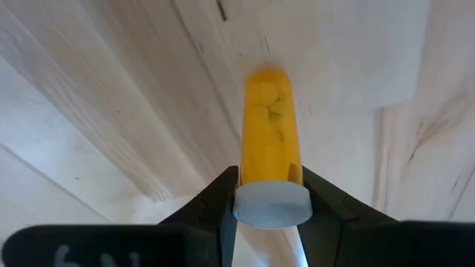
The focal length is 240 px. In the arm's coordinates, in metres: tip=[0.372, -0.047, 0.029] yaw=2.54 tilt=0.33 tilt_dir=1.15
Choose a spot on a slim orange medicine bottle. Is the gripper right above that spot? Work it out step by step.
Slim orange medicine bottle: pixel (271, 137)
Where the gripper would land: (254, 129)
Gap right in the image ≈ 0.001 m
Gap up in the image ≈ 0.027 m (measured parallel to the ground, though from here the point appears below the landing spot)
Image right, in the arm's axes = (cos(yaw), sin(yaw)) = (cos(2.54), sin(2.54)) = (-0.824, 0.566)
Image up, in the arm's axes = (-sin(yaw), cos(yaw)) = (-0.566, -0.824)
Move = gap right × image right + gap up × image up = 0.001 × (-0.824, 0.566) + 0.027 × (-0.566, -0.824) = (-0.016, -0.022) m
Goal = tip + move = (0.372, -0.047) + (-0.016, -0.022) = (0.356, -0.069) m
Length of the move = √((-0.016)² + (-0.022)²) = 0.027 m
Lined up (within 0.02 m)? 0.027 ≥ 0.02, so no
